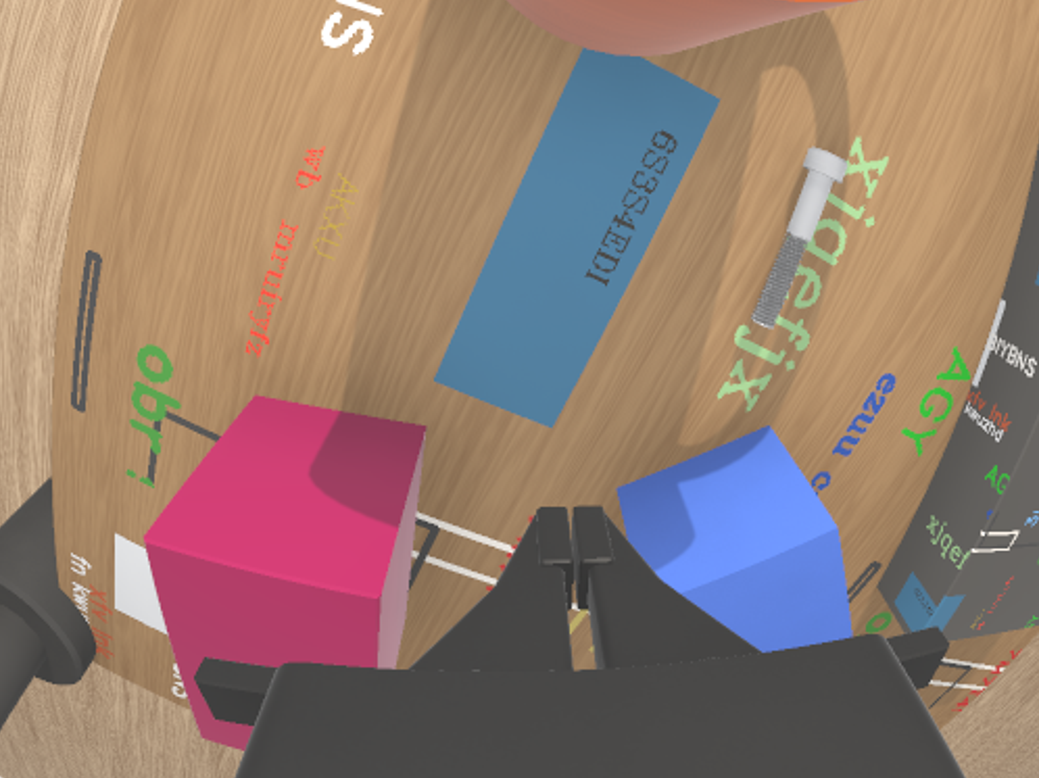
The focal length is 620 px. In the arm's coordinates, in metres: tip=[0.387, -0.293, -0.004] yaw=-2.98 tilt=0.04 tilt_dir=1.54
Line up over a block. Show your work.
Block: pixel (743, 543)
Spot straight below the gripper: (555, 398)
Error right in the image ≈ 0.050 m
Error up in the image ≈ -0.022 m
Image right, in the arm's axes = (cos(yaw), sin(yaw)) = (cos(-2.98), sin(-2.98)) = (-0.987, -0.161)
Image up, in the arm's axes = (-sin(yaw), cos(yaw)) = (0.161, -0.987)
Move = error right × image right + error up × image up = 0.050 × (-0.987, -0.161) + (-0.022) × (0.161, -0.987) = (-0.053, 0.014) m
Target = tip + move = (0.387, -0.293) + (-0.053, 0.014) = (0.334, -0.279) m
Distance to move = √((-0.053)² + 0.014²) = 0.055 m
Lined up to begin with (within 0.02 m)? 0.055 ≥ 0.02, so no
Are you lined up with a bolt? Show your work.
Bolt: pixel (800, 232)
Spot straight below the gripper: (555, 398)
Error right in the image ≈ 0.070 m
Error up in the image ≈ 0.054 m
Image right, in the arm's axes = (cos(yaw), sin(yaw)) = (cos(-2.98), sin(-2.98)) = (-0.987, -0.161)
Image up, in the arm's axes = (-sin(yaw), cos(yaw)) = (0.161, -0.987)
Move = error right × image right + error up × image up = 0.070 × (-0.987, -0.161) + 0.054 × (0.161, -0.987) = (-0.060, -0.065) m
Target = tip + move = (0.387, -0.293) + (-0.060, -0.065) = (0.327, -0.358) m
Distance to move = √((-0.060)² + (-0.065)²) = 0.088 m
Lined up (within 0.02 m)? 0.088 ≥ 0.02, so no
